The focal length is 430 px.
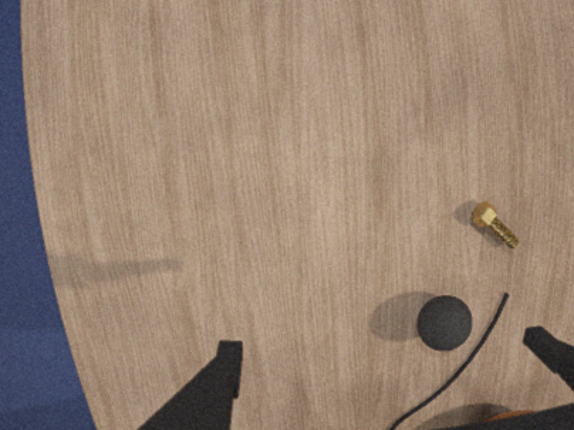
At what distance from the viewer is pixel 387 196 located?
0.28m

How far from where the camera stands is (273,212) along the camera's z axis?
0.916 ft

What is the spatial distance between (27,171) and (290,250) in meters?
1.08

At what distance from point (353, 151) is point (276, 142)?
1.95 inches

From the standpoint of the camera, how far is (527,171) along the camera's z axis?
0.28 metres

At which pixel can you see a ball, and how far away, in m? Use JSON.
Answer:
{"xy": [445, 322], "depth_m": 0.265}

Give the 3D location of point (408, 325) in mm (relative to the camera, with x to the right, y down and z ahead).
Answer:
(89, 82, 304)

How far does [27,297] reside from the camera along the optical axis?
1.15m

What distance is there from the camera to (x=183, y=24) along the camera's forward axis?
9.82 inches

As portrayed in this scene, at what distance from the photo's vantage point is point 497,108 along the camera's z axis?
0.27 meters

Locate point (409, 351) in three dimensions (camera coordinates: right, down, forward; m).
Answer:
(0.093, 0.104, 0.309)

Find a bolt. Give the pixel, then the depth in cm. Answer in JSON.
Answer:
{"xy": [488, 217], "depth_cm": 27.3}

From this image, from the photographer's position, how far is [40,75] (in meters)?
0.25

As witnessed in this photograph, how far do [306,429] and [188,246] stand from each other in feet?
0.58

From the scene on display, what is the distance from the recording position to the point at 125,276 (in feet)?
0.93
